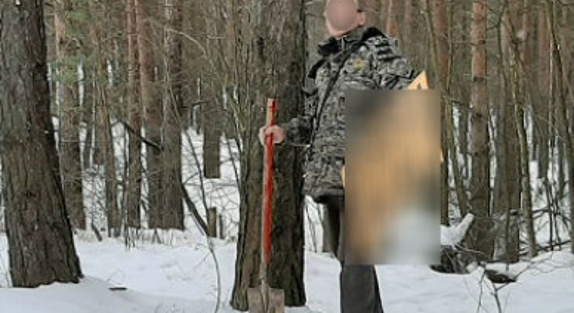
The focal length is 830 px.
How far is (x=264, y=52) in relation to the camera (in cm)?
474

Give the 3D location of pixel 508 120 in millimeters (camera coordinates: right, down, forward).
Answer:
(3028, -497, 11180)

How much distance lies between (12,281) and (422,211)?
85.3 inches

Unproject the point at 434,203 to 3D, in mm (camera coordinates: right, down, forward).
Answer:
(721, 229, 4028)

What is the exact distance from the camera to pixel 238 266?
4.83 m

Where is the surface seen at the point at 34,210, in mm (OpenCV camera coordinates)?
(-1291, 279, 4415)

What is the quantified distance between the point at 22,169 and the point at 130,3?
31.7ft

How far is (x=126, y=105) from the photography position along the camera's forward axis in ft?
44.4

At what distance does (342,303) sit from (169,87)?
6.81 metres

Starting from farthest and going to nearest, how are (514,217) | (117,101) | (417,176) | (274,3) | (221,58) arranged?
(117,101), (514,217), (221,58), (274,3), (417,176)

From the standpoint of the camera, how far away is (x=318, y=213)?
43.5 feet

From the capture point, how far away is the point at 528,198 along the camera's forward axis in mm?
10270

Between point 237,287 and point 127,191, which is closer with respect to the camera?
point 237,287

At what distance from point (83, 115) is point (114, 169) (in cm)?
93

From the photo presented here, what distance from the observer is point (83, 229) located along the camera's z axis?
11.4 meters

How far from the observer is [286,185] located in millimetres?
4836

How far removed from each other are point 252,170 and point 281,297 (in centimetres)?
77

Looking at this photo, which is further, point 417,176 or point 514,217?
point 514,217

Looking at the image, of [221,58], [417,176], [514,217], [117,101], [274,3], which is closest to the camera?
[417,176]

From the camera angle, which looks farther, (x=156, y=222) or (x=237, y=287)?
(x=156, y=222)

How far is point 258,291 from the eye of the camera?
15.1ft

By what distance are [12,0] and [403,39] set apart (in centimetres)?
1368

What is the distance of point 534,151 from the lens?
1025 inches
